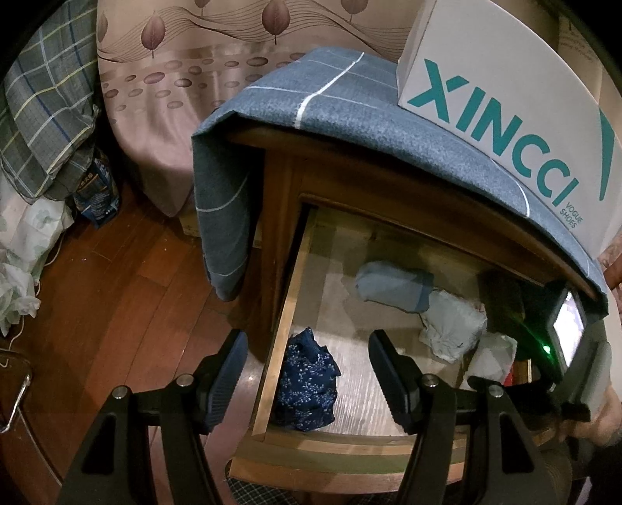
Operator: need distance the spot at (414,139) to the spot at (461,173)
A: 7 mm
B: 13 mm
C: 26 mm
Robot: C
Operator: please estimate depth for the spot at (321,120)
A: 171 mm
B: 82 mm
Robot: B
Operator: what is distance of the spot at (461,173) to the camera
A: 56 mm
B: 84 mm
Robot: B
